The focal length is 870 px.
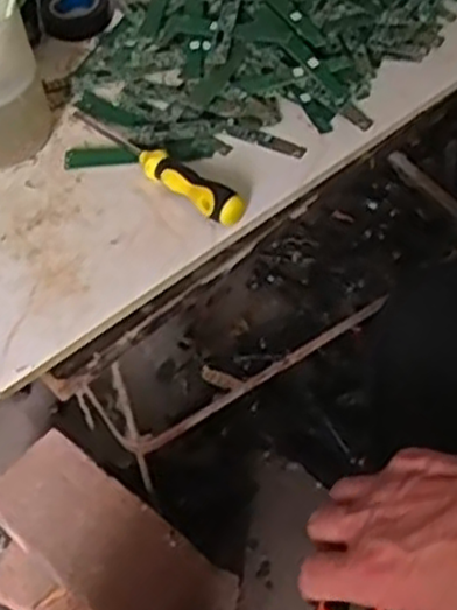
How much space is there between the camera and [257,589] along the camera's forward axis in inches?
32.92

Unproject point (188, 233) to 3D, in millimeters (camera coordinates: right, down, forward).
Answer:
(-25, -44, 534)

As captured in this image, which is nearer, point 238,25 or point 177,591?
point 238,25

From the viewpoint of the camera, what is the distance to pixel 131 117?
592mm

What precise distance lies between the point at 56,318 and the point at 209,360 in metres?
0.48

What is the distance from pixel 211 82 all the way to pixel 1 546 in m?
0.52

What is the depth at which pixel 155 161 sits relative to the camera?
1.806 feet

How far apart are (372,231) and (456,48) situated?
0.43 meters

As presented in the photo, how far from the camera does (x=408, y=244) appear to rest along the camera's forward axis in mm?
1013

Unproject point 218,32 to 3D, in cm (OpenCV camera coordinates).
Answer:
(-0.7, -19.1, 60.3)

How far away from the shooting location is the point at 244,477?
35.41 inches

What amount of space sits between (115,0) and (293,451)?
0.49m

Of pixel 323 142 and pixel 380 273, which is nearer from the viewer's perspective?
pixel 323 142

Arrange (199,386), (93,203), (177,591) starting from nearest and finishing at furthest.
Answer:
(93,203) → (177,591) → (199,386)

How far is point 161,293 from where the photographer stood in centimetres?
51.9

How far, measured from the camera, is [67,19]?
2.128 feet

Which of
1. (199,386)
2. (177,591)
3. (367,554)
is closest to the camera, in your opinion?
(367,554)

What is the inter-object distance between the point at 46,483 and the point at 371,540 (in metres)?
0.48

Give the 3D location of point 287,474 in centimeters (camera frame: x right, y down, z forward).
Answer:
(6.0, 17.2, 89.5)

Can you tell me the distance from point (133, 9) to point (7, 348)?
0.31 metres

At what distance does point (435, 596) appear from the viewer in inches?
15.45

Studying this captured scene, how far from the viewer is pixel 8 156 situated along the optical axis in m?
0.57
